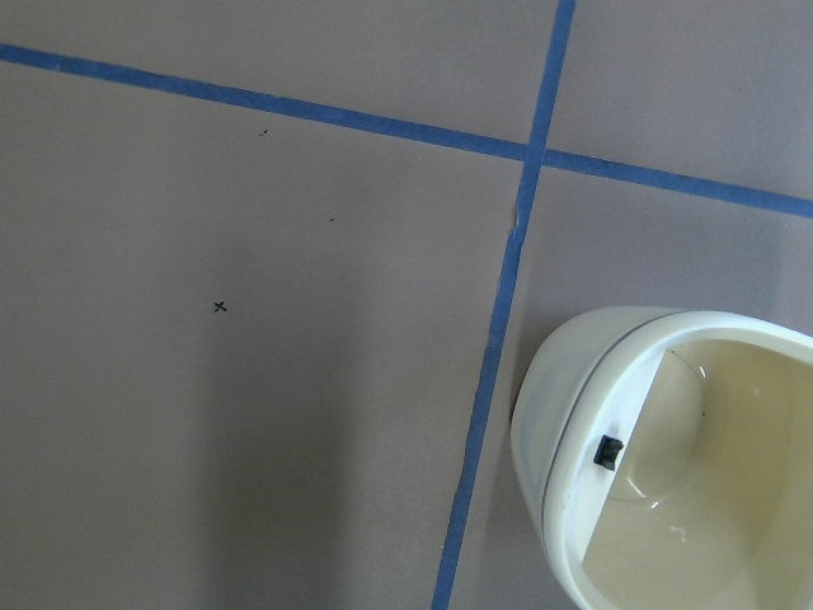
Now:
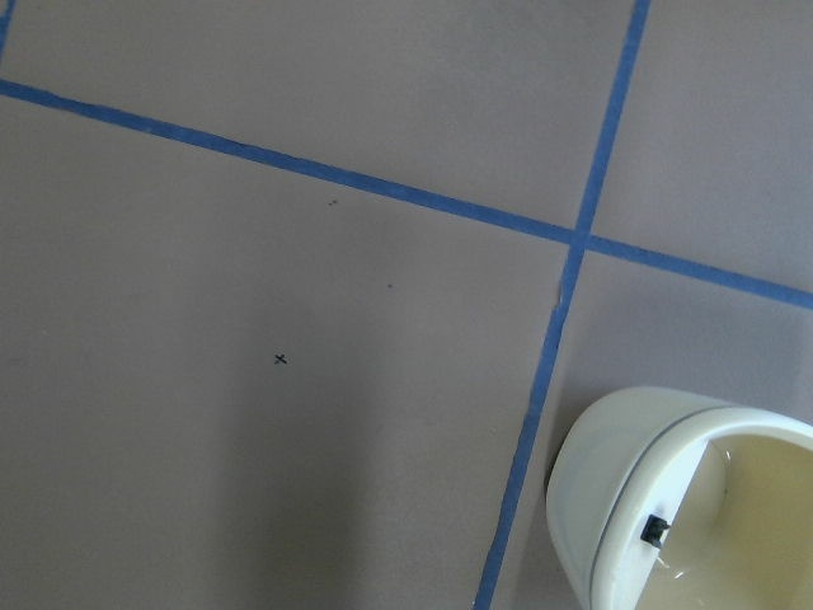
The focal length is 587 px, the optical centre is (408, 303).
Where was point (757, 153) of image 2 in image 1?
[725, 45]
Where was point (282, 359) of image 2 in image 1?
[222, 306]
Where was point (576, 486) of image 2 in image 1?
[534, 415]
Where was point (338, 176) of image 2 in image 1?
[267, 102]
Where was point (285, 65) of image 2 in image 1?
out of view
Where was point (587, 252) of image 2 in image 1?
[544, 168]
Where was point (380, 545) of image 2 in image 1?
[342, 494]
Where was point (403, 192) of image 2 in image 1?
[339, 115]
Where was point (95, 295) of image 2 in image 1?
[19, 251]
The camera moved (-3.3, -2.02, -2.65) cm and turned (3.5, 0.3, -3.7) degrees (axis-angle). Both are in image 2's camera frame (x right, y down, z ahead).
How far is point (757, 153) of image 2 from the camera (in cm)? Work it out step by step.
In image 1: (725, 45)
Lens distortion: small
Without the rotation = (725, 45) rotated by (-3.5, -0.3, 3.7) degrees = (728, 107)
Parallax in y = 107 − 153 = -46 px
Pixels from centre = 107 − 303 = -196 px
Depth = (focal length × move down − pixels from centre × move ahead) ÷ parallax = (587 × (-2.02) − (-196) × (-2.65)) ÷ (-46) = (-1185.74 − 519.4) ÷ (-46) = -1705.14 ÷ (-46) = 37.1 cm
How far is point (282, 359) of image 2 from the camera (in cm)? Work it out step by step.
In image 1: (222, 306)
Lens distortion: small
Without the rotation = (222, 306) rotated by (-3.5, -0.3, 3.7) degrees = (217, 330)
Parallax in x = 217 − 282 = -65 px
Pixels from centre = 217 − 408 = -191 px
Depth = (focal length × move right − pixels from centre × move ahead) ÷ parallax = (587 × (-3.3) − (-191) × (-2.65)) ÷ (-65) = (-1937.1 − 506.15) ÷ (-65) = -2443.25 ÷ (-65) = 37.6 cm
